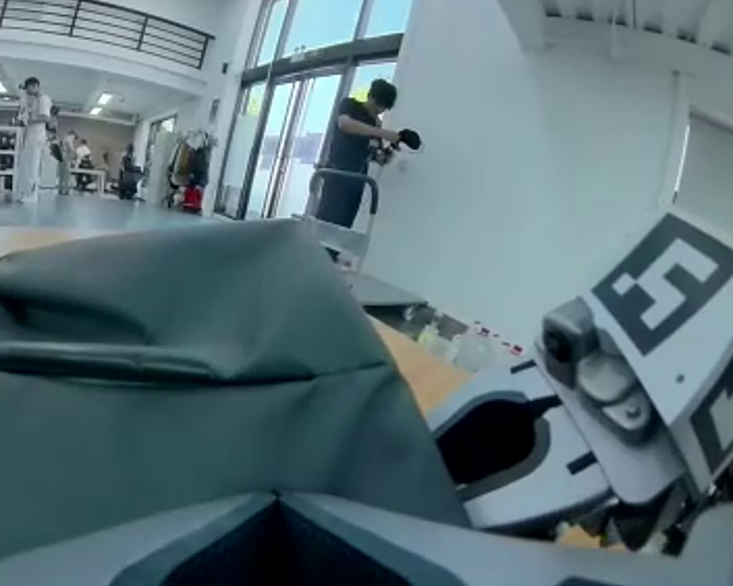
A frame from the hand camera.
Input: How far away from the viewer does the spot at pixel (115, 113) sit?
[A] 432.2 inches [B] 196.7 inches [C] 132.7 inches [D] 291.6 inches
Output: B
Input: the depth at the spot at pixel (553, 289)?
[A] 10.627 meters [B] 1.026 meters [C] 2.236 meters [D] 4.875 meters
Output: C
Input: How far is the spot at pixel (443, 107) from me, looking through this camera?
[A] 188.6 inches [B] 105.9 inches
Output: B
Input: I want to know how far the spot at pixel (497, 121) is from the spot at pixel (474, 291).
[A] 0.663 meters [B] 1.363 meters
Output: B
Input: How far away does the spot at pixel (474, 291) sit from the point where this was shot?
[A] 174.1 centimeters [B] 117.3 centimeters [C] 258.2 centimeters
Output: C
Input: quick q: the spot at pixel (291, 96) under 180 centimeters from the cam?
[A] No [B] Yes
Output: A
